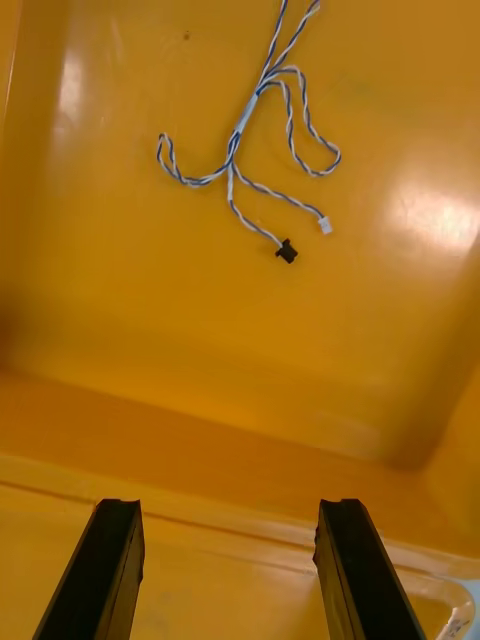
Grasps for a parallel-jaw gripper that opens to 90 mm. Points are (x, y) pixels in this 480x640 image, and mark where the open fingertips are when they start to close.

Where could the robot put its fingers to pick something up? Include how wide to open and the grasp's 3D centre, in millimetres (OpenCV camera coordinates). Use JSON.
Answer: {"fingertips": [[265, 263], [292, 227]], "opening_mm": 24, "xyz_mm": [26, -41, 218]}

